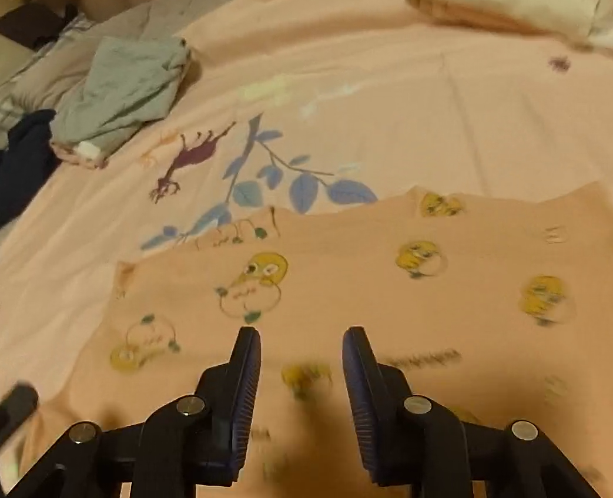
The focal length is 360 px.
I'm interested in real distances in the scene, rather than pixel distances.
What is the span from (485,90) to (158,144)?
38.4cm

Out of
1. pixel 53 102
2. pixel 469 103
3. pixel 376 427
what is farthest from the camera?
pixel 53 102

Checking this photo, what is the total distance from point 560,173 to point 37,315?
48.6cm

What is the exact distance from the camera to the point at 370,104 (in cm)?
32.3

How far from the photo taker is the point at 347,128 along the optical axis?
31.0 centimetres

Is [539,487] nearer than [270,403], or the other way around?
[539,487]

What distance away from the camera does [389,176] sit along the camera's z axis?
253 mm

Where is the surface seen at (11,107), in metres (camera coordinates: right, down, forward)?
(-0.807, -0.388, 0.694)

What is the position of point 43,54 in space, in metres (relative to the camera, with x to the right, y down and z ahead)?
(-0.857, -0.636, 0.827)

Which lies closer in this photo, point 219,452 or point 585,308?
point 219,452

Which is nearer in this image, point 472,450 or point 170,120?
point 472,450

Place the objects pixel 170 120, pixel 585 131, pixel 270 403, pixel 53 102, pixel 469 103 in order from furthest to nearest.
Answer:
pixel 53 102 > pixel 170 120 > pixel 469 103 > pixel 585 131 > pixel 270 403

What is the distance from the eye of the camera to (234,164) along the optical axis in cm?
33.5

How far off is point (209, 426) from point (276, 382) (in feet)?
0.351

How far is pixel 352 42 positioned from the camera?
429 mm

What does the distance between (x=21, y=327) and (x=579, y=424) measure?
474 mm

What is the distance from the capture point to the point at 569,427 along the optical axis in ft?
0.374

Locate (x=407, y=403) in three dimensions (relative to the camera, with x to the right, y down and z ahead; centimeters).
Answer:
(2.4, 3.7, 7.9)

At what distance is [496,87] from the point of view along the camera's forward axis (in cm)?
27.8

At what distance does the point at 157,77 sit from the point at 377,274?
1.647ft

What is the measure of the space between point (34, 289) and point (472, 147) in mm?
467

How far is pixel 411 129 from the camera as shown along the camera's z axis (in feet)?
0.919

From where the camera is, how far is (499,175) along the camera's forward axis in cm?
21.8
